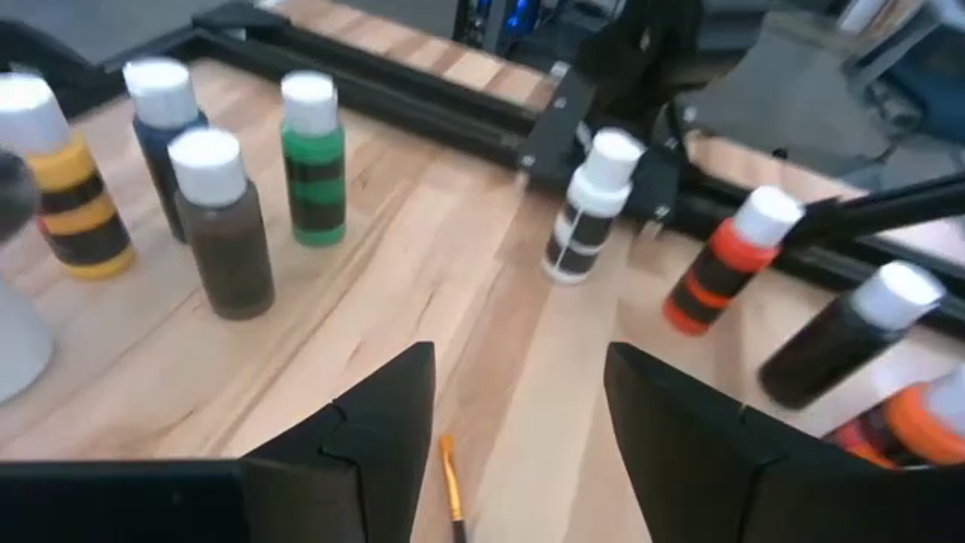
> Swinging the camera left or right would put the bigger green bottle at column 312, row 133 farther from the centre of view. Which is it?
Right.
> From the wrist camera's view, if the gripper slides left, is it moving away from or toward the white bottle cap at column 35, row 128?
Toward.
> If this photo were printed on thin paper and held up to a light, would the white bottle cap at column 35, row 128 look to the left or right of the bigger green bottle at column 312, row 133 when seen from the front?
Left.
